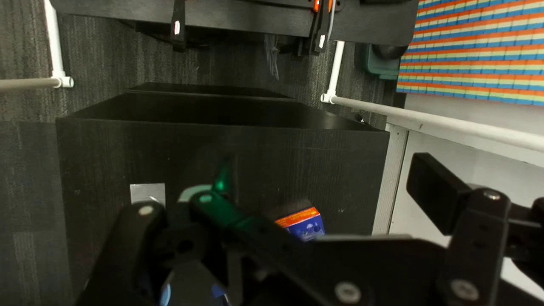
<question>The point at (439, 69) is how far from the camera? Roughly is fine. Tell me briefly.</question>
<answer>The camera is 1.32 m from the point at (439, 69).</answer>
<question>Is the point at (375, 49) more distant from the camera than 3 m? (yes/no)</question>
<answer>No</answer>
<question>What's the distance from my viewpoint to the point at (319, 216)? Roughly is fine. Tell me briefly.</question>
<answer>Its depth is about 0.54 m.</answer>
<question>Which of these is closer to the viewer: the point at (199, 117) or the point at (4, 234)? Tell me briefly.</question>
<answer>Pretty sure it's the point at (199, 117).</answer>
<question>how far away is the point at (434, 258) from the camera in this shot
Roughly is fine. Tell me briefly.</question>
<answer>I'd say 0.08 m.</answer>
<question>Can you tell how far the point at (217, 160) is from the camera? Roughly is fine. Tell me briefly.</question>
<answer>0.47 m or so.</answer>
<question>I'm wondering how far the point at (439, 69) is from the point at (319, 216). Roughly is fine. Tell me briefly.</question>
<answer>They're about 1.10 m apart.</answer>
